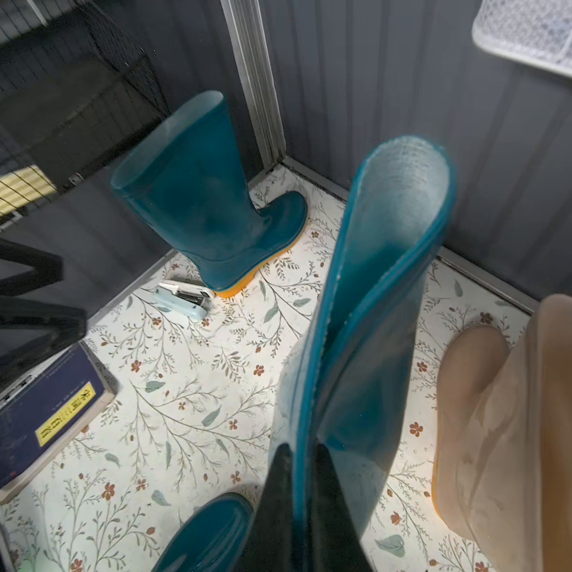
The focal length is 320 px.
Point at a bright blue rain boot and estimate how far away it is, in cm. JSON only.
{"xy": [178, 177], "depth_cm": 37.3}
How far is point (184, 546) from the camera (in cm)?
36.3
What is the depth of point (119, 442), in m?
0.47
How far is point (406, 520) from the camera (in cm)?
38.2
